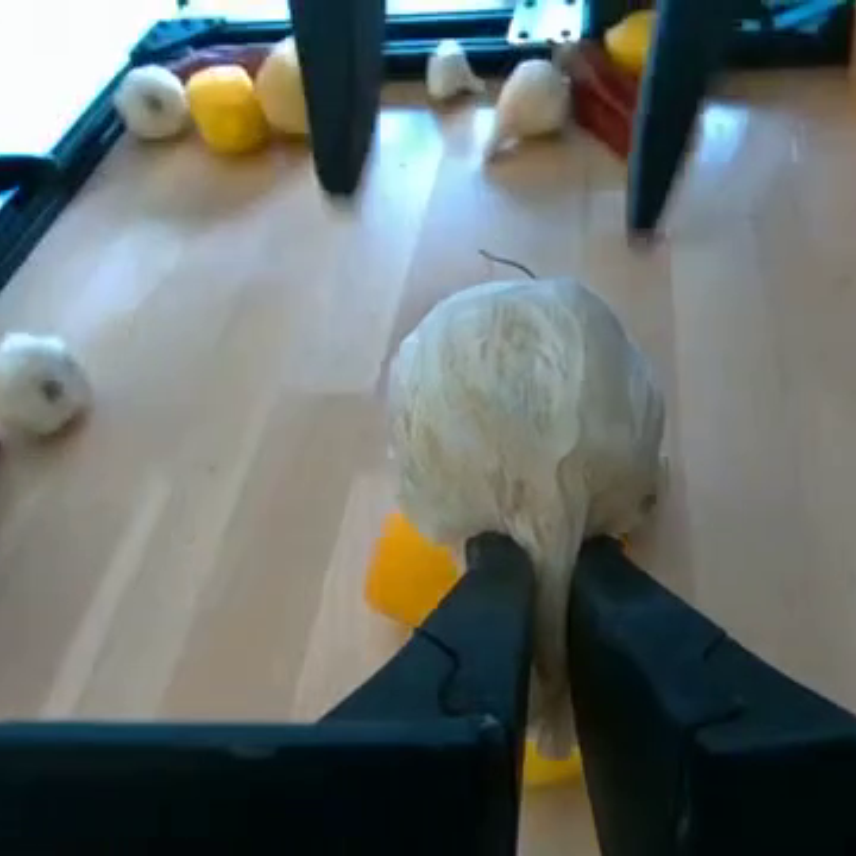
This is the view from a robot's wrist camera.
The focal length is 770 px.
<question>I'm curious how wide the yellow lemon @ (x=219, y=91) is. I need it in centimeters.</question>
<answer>Close to 4.3 centimeters.</answer>
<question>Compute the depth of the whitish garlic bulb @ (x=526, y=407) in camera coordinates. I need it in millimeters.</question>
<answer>Roughly 108 millimeters.</answer>
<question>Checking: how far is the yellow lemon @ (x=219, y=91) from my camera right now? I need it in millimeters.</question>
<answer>That's 499 millimeters.</answer>
